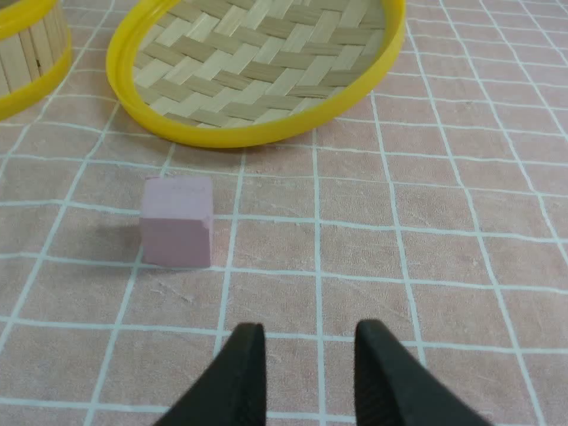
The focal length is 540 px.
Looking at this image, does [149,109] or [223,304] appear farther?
[149,109]

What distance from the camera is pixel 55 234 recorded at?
0.971 ft

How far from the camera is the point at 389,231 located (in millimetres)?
313

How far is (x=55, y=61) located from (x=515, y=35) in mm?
425

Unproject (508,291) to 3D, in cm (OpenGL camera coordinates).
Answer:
(11.9, -4.2, -28.4)

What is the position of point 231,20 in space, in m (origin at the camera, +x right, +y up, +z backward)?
(-0.044, 0.161, -0.453)

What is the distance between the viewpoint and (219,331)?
0.837 feet

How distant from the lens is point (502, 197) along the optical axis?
1.129 feet

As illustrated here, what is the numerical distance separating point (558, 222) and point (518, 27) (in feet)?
1.005

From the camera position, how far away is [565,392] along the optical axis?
0.792 feet

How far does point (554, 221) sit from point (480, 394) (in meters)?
0.142

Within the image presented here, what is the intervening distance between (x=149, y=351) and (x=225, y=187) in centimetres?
12.1

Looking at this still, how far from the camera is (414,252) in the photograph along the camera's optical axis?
301 mm

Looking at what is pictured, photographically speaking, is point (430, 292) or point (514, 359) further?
point (430, 292)

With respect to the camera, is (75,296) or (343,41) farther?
(343,41)

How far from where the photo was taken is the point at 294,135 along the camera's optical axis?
1.141 ft

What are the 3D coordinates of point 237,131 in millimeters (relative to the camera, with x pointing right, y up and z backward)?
(-30, 52, -346)

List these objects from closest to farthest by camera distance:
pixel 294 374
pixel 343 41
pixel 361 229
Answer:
1. pixel 294 374
2. pixel 361 229
3. pixel 343 41

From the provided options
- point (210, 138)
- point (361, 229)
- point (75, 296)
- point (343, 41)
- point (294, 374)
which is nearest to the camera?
point (294, 374)

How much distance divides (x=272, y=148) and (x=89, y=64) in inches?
7.15

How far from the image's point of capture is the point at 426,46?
0.508 m

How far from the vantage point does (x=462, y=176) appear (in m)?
0.358

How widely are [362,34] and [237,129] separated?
12.7 centimetres
